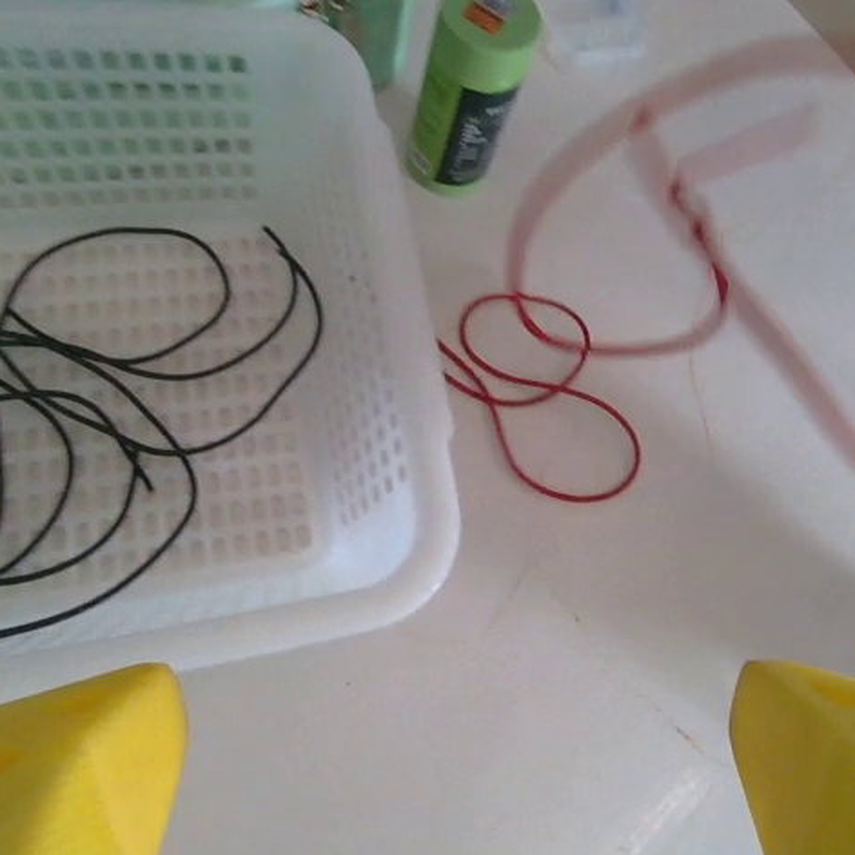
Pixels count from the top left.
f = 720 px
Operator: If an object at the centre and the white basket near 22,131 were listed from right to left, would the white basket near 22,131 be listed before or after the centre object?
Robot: After.
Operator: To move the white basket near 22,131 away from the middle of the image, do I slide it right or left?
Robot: Left.
